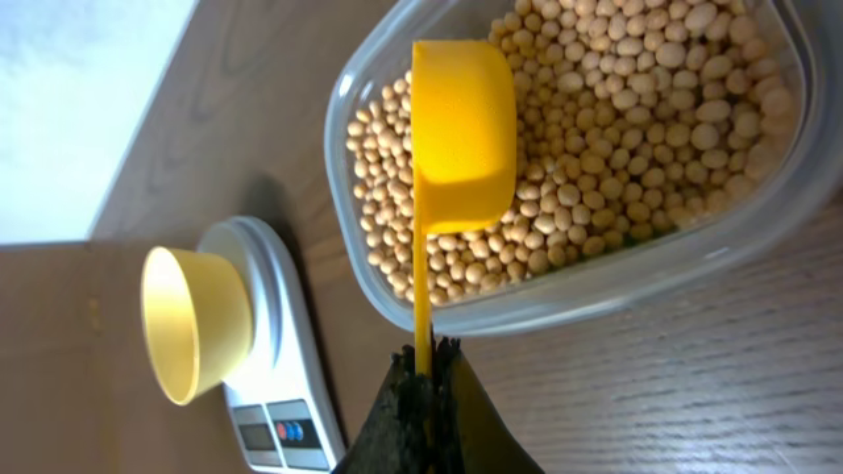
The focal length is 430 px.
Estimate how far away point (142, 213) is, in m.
0.639
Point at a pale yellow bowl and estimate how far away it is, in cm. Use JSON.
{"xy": [198, 311], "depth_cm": 28.4}
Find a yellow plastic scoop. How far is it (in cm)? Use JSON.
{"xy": [464, 90], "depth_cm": 12.1}
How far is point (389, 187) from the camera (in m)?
0.180
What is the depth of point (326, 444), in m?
0.305
